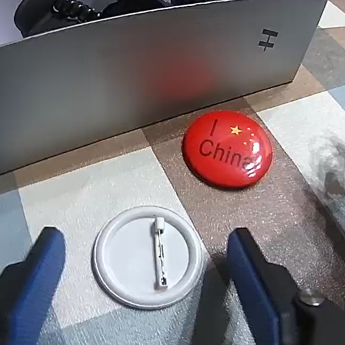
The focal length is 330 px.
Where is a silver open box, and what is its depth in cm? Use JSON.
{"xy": [122, 71], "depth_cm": 12.6}
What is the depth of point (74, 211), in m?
0.134
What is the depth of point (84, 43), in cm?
10.8
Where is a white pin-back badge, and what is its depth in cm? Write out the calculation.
Position in the image: (147, 264)
Opposite edges: (91, 257), (204, 257)
Apparent size = 204 - 91 = 113 px
Real size ~ 4.4 cm
Depth = focal length * real size / apparent size = 330 * 4.4 / 113 = 12.8 cm
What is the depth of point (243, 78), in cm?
16.7
